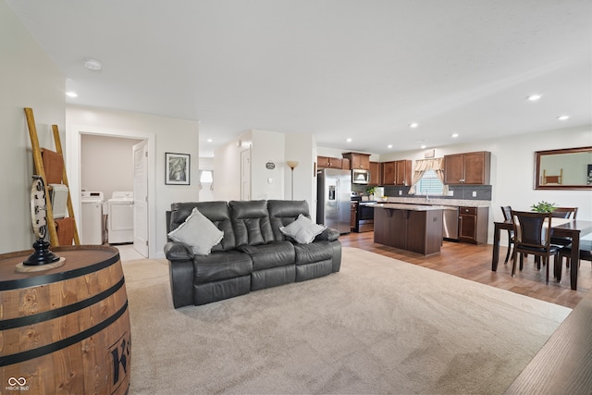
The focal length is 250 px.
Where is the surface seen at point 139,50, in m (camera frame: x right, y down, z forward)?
(-1.41, -1.32, 2.23)

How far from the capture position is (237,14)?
1.78 m

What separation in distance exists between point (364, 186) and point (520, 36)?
245 inches

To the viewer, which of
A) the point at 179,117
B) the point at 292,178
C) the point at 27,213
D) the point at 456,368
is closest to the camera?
the point at 456,368

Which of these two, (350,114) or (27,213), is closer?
(27,213)

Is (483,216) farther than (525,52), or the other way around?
(483,216)

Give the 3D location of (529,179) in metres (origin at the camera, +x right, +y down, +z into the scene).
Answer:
(4.85, -0.36, 5.16)

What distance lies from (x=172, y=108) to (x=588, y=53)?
15.6 feet

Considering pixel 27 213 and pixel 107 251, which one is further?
pixel 27 213

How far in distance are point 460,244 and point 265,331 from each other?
5257 mm

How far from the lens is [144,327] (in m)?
2.05

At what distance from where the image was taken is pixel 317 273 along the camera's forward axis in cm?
317

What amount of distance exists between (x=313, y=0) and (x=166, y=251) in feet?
7.84

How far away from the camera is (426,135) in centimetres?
548

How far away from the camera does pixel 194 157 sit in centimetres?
450

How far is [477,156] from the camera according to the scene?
18.8ft

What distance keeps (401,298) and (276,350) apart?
152 cm

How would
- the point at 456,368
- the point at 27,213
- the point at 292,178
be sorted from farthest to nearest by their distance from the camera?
the point at 292,178 > the point at 27,213 > the point at 456,368

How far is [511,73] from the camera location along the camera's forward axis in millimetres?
2582

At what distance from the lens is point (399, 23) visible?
6.07 feet

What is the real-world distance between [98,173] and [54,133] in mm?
3931

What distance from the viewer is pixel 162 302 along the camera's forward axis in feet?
8.23

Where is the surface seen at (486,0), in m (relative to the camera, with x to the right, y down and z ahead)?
(1.23, -1.28, 1.61)
